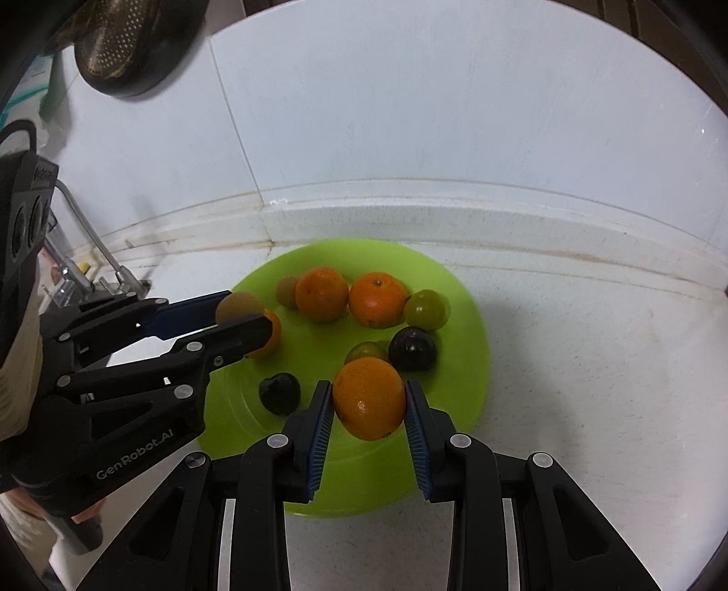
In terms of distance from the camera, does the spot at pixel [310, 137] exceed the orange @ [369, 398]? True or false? true
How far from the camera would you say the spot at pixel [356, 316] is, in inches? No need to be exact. 8 in
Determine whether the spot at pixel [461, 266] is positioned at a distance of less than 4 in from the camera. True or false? false
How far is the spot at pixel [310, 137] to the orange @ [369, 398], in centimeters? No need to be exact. 22 cm
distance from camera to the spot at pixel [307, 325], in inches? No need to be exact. 8 in
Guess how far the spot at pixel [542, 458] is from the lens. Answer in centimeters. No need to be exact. 6 cm
